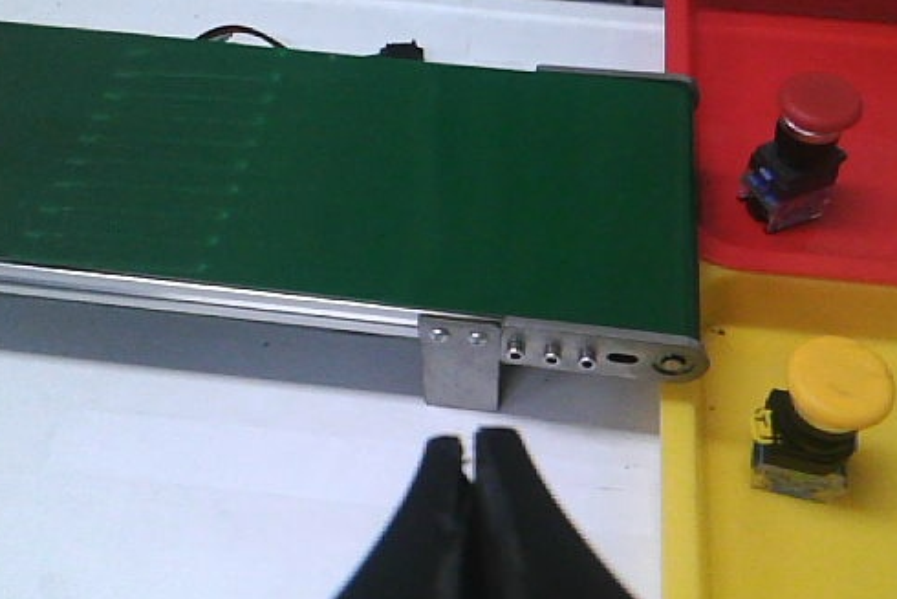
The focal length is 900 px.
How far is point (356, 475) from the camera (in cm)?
38.5
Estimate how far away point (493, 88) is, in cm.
43.3
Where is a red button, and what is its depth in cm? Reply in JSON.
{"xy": [821, 103], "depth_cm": 41.4}
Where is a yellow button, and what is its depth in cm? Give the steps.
Position in the image: (841, 383)
Opposite edges: (789, 383), (894, 383)
Span in pixels = 894 - 789 = 105 px
True span ~ 3.6 cm
Distance from the camera = focal length * true span / span in pixels = 900 * 3.6 / 105 = 30.9 cm
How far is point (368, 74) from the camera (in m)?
0.439
